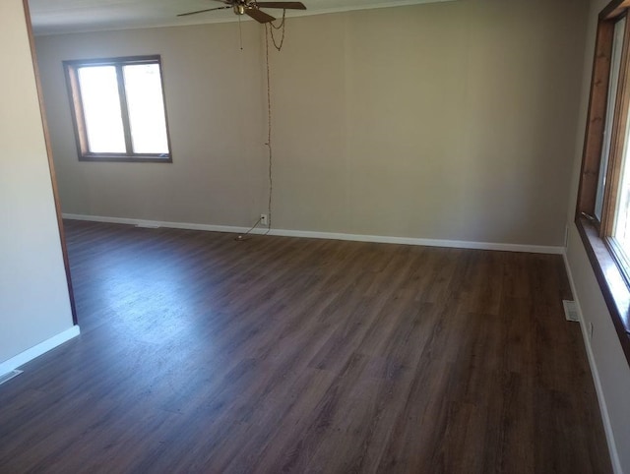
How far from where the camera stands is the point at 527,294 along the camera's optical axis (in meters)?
3.65

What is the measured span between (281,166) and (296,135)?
0.43 meters

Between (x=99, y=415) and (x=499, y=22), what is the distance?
14.9 ft

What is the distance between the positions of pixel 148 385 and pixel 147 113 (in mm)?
4468

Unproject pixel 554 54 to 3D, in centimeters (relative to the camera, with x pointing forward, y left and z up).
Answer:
(425, -222, 169)

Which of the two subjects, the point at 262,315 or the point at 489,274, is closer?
the point at 262,315

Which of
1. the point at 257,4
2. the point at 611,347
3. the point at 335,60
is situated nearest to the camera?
the point at 611,347

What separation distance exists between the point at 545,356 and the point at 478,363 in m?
0.42

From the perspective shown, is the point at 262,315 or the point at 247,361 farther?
the point at 262,315

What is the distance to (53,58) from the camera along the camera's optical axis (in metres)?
6.25

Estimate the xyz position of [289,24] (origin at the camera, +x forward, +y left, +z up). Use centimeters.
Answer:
(504, 28, 234)

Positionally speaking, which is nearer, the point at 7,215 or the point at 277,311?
the point at 7,215

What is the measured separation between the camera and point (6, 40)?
259 cm

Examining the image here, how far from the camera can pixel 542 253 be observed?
4668 mm

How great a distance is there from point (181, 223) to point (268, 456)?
15.2 feet

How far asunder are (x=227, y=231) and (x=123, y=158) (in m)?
1.81

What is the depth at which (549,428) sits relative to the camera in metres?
2.13

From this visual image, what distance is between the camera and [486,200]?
15.6 feet

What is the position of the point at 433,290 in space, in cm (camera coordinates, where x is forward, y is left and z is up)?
(383, -99, -45)

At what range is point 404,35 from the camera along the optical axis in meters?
4.66

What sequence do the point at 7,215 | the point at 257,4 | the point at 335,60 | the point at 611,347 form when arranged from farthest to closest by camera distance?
the point at 335,60 → the point at 257,4 → the point at 7,215 → the point at 611,347

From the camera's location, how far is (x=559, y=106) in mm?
4332

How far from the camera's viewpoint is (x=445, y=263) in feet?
14.8
